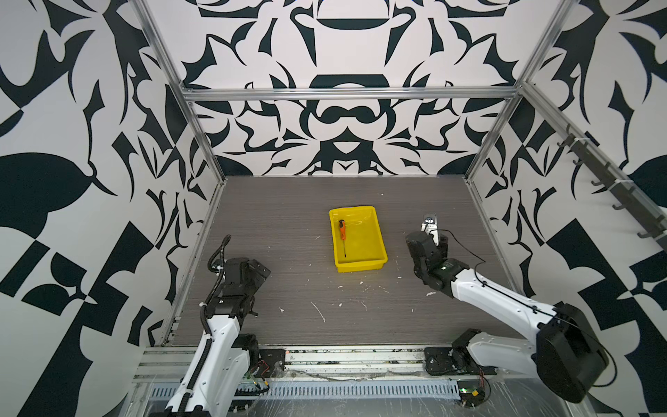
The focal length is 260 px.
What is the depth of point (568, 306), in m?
0.450
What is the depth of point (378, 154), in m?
1.191
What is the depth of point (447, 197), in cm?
119.5
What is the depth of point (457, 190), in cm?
123.9
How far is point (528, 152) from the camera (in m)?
0.914
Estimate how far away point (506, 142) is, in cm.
104.1
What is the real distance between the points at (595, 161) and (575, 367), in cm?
50.7
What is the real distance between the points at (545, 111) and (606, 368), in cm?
69.2
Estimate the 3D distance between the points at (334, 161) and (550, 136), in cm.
78.5
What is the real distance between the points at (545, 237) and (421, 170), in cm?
56.3
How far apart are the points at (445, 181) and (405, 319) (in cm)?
68.9
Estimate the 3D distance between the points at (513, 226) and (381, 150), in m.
0.590
